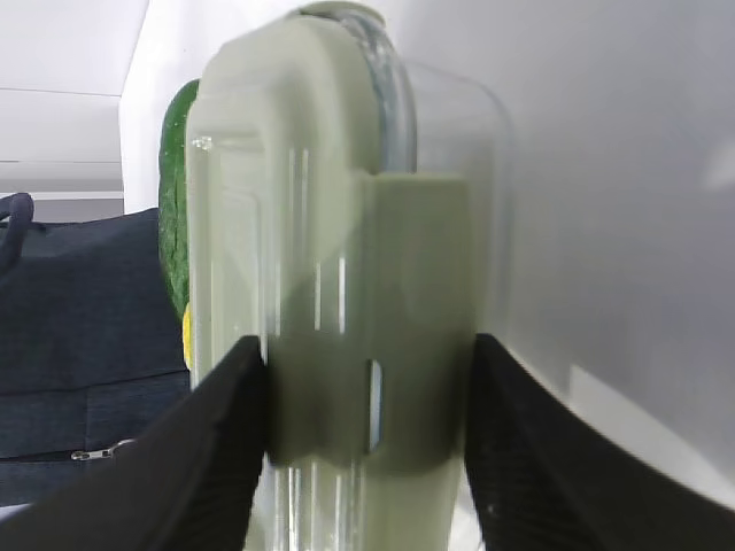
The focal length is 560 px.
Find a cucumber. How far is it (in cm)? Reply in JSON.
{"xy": [172, 160], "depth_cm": 33.2}
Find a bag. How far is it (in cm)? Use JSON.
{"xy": [93, 367], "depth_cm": 39.4}
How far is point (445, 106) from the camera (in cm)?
15.9
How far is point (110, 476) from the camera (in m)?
0.07
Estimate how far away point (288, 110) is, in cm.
9.9
